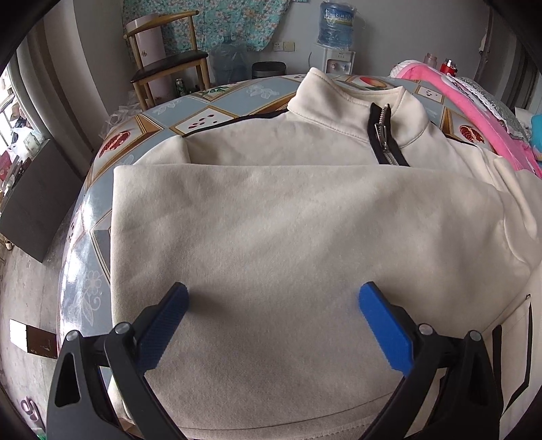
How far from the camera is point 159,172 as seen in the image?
0.470 feet

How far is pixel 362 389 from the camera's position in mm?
78

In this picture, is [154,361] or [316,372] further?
[316,372]

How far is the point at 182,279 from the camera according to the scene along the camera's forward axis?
0.112m

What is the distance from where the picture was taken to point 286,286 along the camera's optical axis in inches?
4.42

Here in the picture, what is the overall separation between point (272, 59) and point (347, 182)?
5.487 ft

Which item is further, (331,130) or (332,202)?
(331,130)

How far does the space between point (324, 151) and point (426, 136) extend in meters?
0.144

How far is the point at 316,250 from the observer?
0.123 meters

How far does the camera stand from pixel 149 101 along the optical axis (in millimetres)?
988

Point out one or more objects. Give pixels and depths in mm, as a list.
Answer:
- cream zip-neck sweatshirt (288, 230): 128 mm
- desk (237, 98): 248 mm
- short metal zipper (384, 135): 177 mm

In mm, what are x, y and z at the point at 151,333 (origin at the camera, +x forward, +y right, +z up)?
(67, -49, -43)

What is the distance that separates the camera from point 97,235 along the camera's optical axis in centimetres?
13.9

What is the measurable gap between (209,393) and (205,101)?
0.327m

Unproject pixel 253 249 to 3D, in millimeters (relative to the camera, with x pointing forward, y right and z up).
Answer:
(121, -11, -13)

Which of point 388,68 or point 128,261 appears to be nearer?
point 128,261

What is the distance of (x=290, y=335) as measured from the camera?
0.096 meters

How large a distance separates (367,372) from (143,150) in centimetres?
28.4
